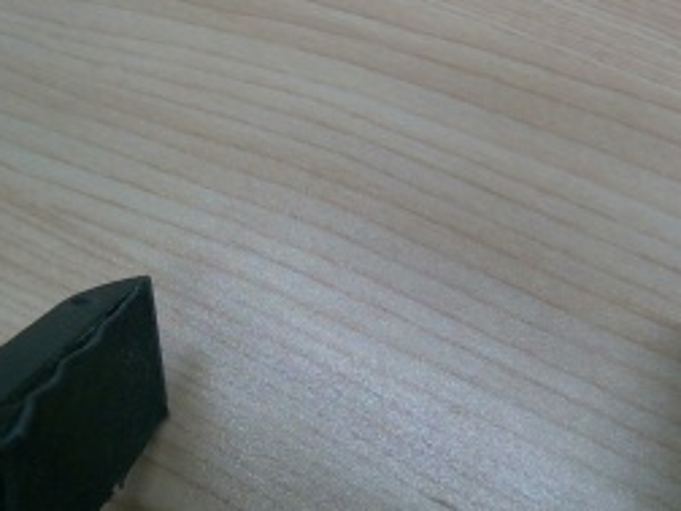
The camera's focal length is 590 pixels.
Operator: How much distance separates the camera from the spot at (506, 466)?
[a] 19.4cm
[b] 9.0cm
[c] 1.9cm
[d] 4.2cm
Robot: [b]
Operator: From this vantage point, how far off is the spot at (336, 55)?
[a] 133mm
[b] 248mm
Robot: [a]
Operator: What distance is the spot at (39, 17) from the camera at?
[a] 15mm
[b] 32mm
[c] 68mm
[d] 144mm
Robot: [d]
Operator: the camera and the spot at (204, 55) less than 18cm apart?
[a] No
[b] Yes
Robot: [b]
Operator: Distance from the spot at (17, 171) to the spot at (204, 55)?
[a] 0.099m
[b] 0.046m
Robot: [b]
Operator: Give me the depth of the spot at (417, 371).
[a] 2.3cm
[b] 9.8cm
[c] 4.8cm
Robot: [b]
